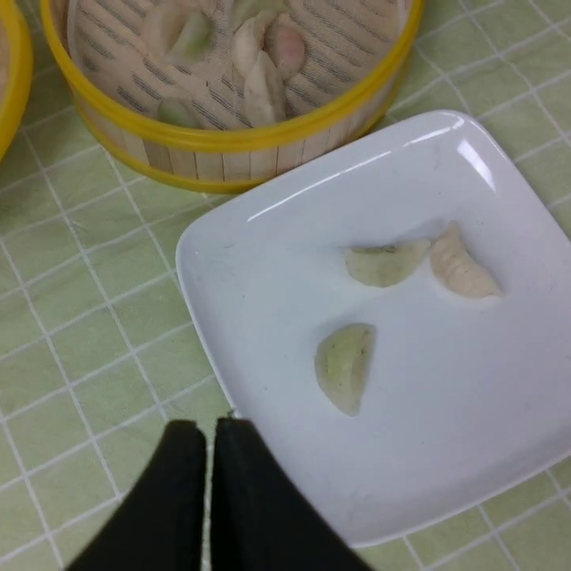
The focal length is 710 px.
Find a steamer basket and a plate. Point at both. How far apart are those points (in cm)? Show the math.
Steamer basket: pixel (208, 161), depth ≈ 46.5 cm
Plate: pixel (511, 373), depth ≈ 44.5 cm
Difference across the image ≈ 23.1 cm
Depth difference = 46.5 − 44.5 = 2.0 cm
Distance = √(difference across the image² + depth difference²) = √(23.1² + 2.0²) = 23.2 cm
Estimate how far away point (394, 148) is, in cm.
49.1
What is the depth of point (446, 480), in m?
0.428
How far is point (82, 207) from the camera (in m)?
0.510
